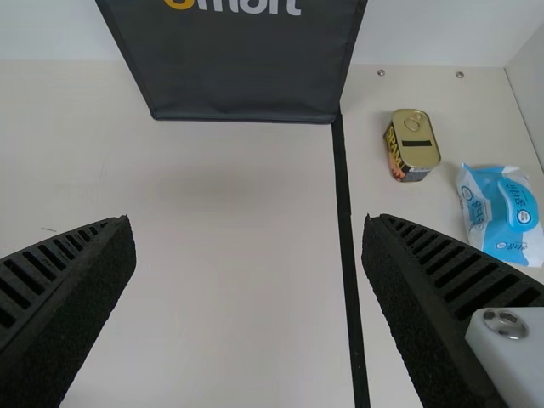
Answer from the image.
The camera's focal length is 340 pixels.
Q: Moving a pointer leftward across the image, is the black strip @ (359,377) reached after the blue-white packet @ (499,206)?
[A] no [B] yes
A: B
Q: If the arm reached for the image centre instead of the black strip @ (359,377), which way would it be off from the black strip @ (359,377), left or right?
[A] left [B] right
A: A
